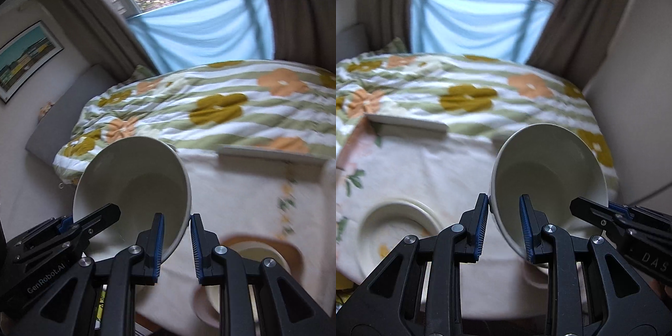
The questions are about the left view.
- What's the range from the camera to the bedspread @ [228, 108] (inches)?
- 26.3 inches
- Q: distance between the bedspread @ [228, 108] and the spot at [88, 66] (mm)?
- 1426 millimetres
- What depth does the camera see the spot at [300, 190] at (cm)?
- 22.6 centimetres
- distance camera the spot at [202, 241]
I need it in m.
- 0.079 metres
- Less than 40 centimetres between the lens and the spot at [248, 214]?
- yep
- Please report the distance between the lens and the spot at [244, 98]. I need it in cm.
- 65.8 centimetres
